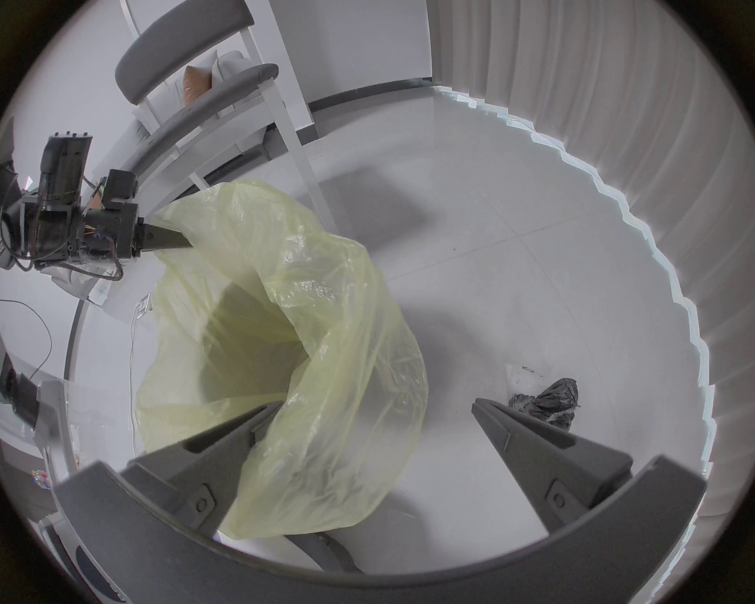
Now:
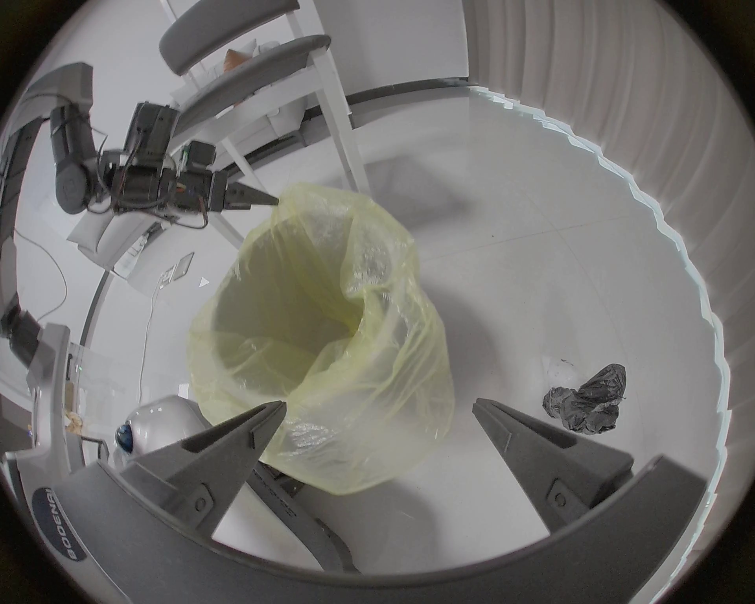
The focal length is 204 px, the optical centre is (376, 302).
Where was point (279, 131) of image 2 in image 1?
[243, 147]
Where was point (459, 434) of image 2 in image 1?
[433, 441]
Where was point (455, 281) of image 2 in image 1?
[420, 299]
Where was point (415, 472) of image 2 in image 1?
[398, 478]
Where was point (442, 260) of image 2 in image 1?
[406, 278]
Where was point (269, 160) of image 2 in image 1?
[233, 176]
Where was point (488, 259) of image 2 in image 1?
[450, 273]
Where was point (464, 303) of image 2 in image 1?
[429, 319]
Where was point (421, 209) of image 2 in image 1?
[385, 226]
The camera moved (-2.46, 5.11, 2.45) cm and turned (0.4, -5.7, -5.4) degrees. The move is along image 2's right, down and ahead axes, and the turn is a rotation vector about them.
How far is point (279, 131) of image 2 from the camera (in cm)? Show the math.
In image 1: (243, 147)
Lens distortion: too large to triangulate
Estimated depth ≈ 82.9 cm
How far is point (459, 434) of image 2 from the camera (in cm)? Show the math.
In image 1: (433, 441)
Lens distortion: too large to triangulate
Estimated depth ≈ 29.1 cm
